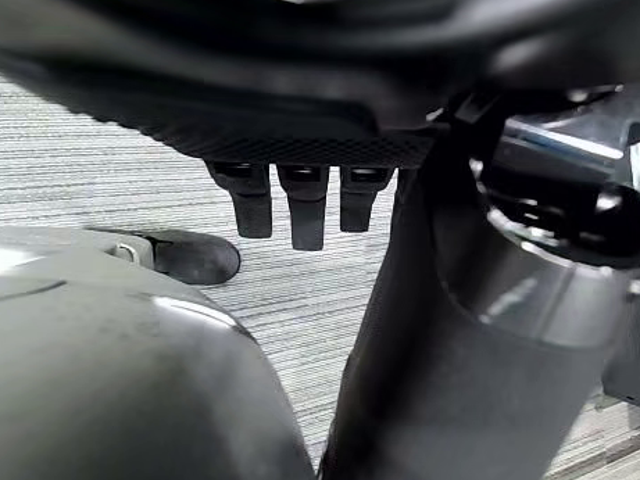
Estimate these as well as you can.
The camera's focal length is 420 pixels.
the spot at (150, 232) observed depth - 23.7 inches
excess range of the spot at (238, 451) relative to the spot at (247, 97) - 1.8 inches
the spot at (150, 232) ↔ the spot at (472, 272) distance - 23.3 inches
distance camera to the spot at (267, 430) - 4.7 inches
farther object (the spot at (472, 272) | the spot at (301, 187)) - the spot at (301, 187)
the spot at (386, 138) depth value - 3.0 inches
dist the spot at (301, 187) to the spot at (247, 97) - 3.2 inches
